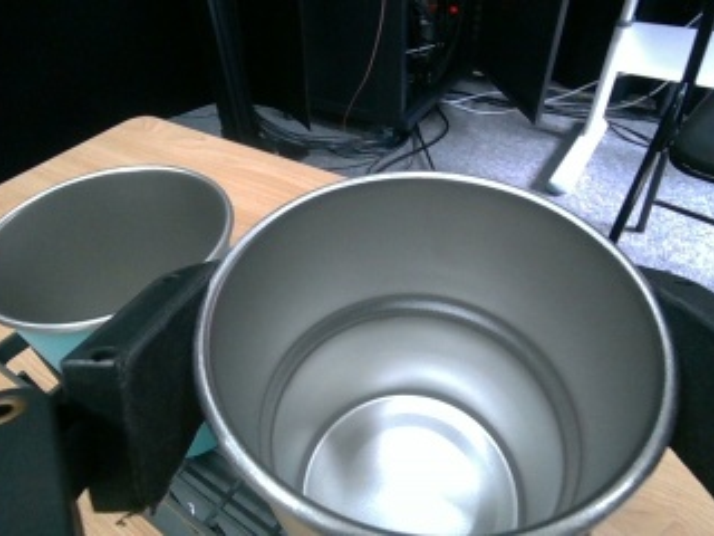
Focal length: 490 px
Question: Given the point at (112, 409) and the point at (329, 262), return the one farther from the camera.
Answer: The point at (329, 262)

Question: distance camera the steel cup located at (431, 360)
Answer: 4.9 in

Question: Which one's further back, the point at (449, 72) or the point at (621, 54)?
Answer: The point at (449, 72)

